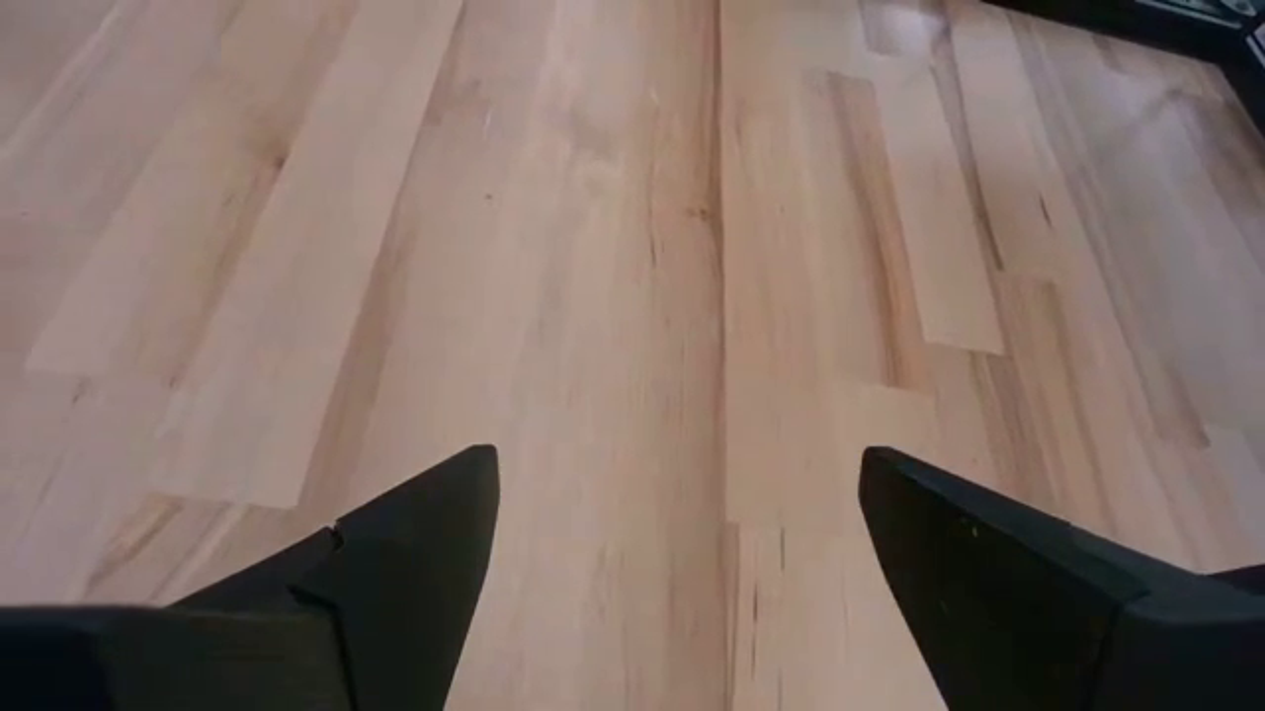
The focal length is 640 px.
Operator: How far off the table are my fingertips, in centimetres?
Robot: 11.1
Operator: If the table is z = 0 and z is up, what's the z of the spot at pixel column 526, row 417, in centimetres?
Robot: 0.0
